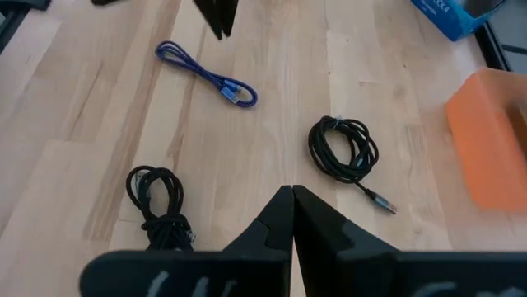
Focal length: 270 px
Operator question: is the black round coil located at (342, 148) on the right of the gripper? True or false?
True.
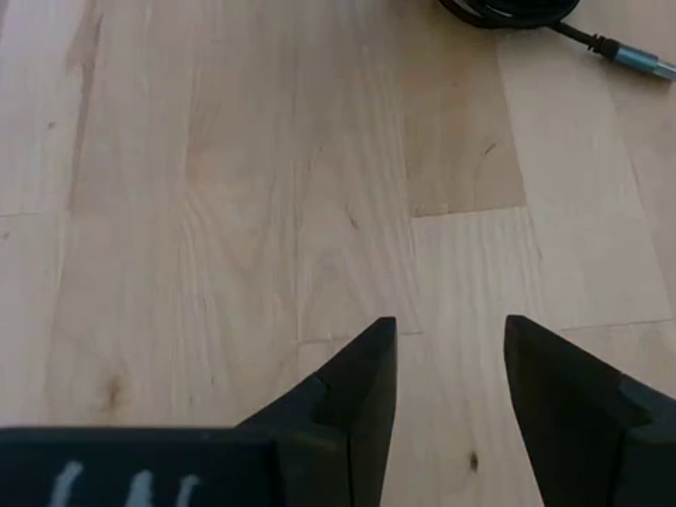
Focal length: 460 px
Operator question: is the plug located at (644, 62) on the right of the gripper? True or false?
True.
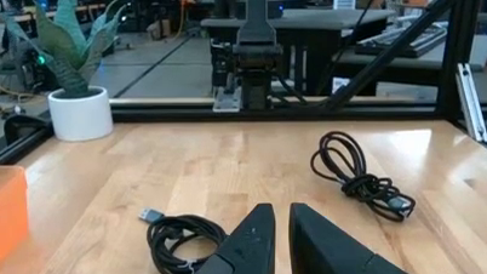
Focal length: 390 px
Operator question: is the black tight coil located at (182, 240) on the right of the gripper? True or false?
False.
